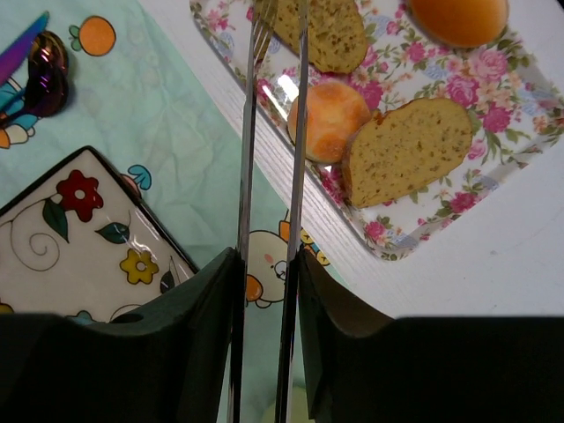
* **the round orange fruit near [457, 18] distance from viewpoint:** 10.7 in.
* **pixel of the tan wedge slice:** [405, 150]
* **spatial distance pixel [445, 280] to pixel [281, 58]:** 9.9 in.
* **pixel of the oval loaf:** [335, 36]
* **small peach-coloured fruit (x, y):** [328, 119]
